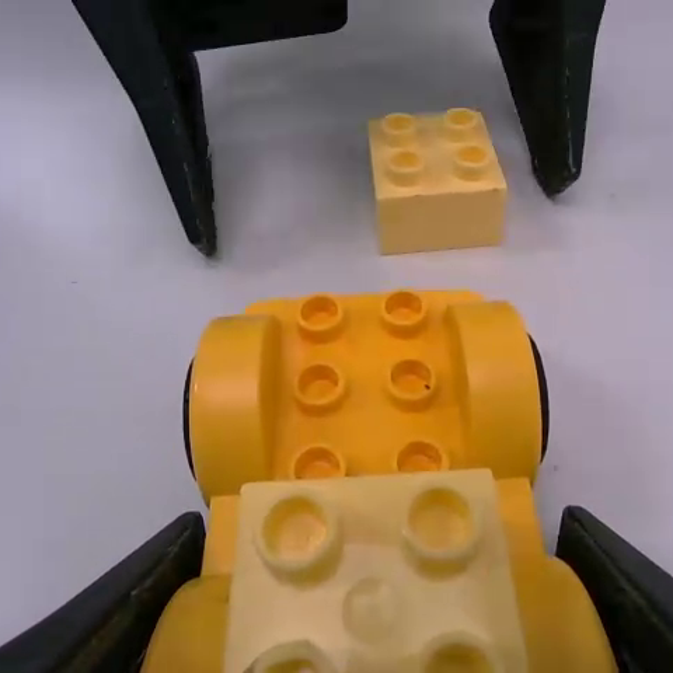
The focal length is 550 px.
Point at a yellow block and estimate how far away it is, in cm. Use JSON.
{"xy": [313, 386], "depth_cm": 9.7}
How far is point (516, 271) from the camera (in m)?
0.141
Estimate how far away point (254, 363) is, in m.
0.088
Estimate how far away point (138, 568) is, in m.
0.072
